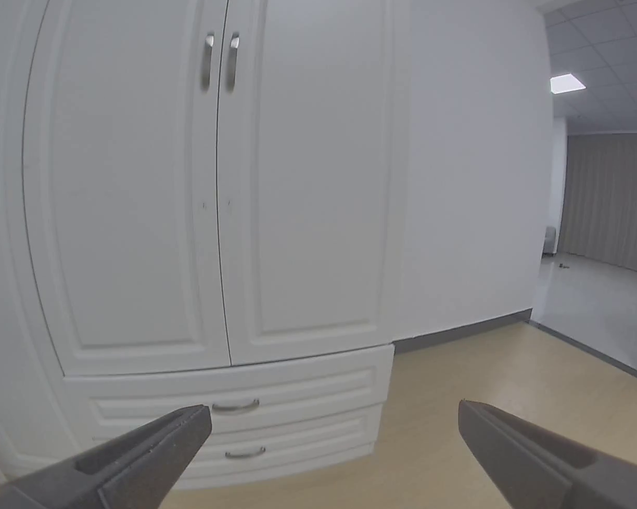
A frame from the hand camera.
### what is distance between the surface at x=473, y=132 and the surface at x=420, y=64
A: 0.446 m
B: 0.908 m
A: 0.446 m

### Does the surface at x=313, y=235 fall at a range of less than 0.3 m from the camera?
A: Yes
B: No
B: No

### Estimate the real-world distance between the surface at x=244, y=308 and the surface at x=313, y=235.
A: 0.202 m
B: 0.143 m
A: 0.202 m

